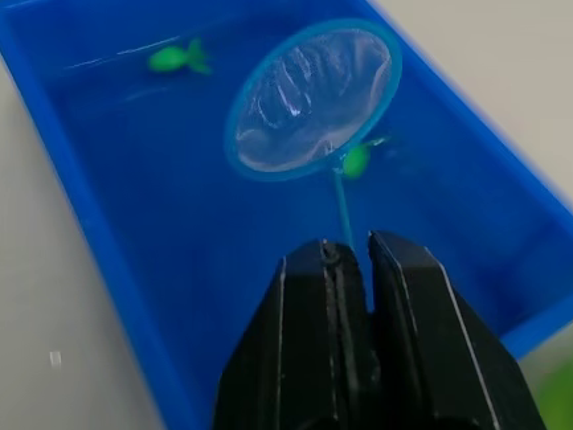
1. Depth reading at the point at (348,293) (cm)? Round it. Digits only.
7
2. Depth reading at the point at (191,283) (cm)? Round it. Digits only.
25
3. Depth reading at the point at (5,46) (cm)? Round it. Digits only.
26
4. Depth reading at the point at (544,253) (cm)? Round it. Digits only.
22
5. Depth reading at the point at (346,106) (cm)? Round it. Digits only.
20
